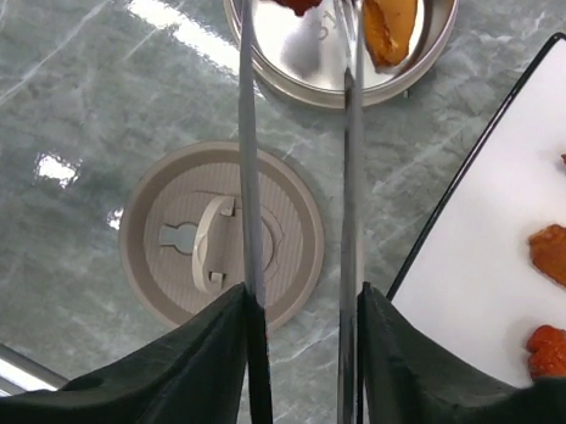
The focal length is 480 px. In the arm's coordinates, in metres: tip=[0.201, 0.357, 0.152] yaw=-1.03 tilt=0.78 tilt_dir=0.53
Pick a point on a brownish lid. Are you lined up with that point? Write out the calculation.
Brownish lid: pixel (220, 240)
Where the gripper would land, going straight down: (311, 249)
Error right in the picture: about -0.052 m
Error up in the picture: about 0.005 m
Picture right, in the arm's axes = (cos(yaw), sin(yaw)) = (cos(-1.03), sin(-1.03)) = (0.515, -0.857)
Picture up, in the arm's axes = (-sin(yaw), cos(yaw)) = (0.857, 0.515)
Move = error right * picture right + error up * picture up = -0.052 * (0.515, -0.857) + 0.005 * (0.857, 0.515) = (-0.022, 0.047) m
New position = tip + move = (0.201, 0.357) + (-0.022, 0.047) = (0.179, 0.404) m
Length of the move = sqrt((-0.022)^2 + 0.047^2) = 0.052 m
Lined up (within 0.02 m)? 0.052 >= 0.02, so no
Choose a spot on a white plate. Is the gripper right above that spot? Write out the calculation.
White plate: pixel (494, 228)
Where the gripper would land, going straight down: (311, 249)
Error right in the picture: about 0.105 m
Error up in the picture: about 0.012 m
Picture right, in the arm's axes = (cos(yaw), sin(yaw)) = (cos(-1.03), sin(-1.03)) = (0.515, -0.857)
Picture up, in the arm's axes = (-sin(yaw), cos(yaw)) = (0.857, 0.515)
Move = error right * picture right + error up * picture up = 0.105 * (0.515, -0.857) + 0.012 * (0.857, 0.515) = (0.064, -0.084) m
New position = tip + move = (0.201, 0.357) + (0.064, -0.084) = (0.265, 0.273) m
Length of the move = sqrt(0.064^2 + (-0.084)^2) = 0.106 m
Lined up (within 0.02 m)? 0.106 >= 0.02, so no
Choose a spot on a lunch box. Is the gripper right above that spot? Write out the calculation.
Lunch box: pixel (440, 21)
Where the gripper would land, going straight down: (311, 249)
Error right in the picture: about 0.063 m
Error up in the picture: about 0.117 m
Picture right, in the arm's axes = (cos(yaw), sin(yaw)) = (cos(-1.03), sin(-1.03)) = (0.515, -0.857)
Picture up, in the arm's axes = (-sin(yaw), cos(yaw)) = (0.857, 0.515)
Move = error right * picture right + error up * picture up = 0.063 * (0.515, -0.857) + 0.117 * (0.857, 0.515) = (0.133, 0.006) m
New position = tip + move = (0.201, 0.357) + (0.133, 0.006) = (0.334, 0.363) m
Length of the move = sqrt(0.133^2 + 0.006^2) = 0.133 m
Lined up (within 0.02 m)? 0.133 >= 0.02, so no
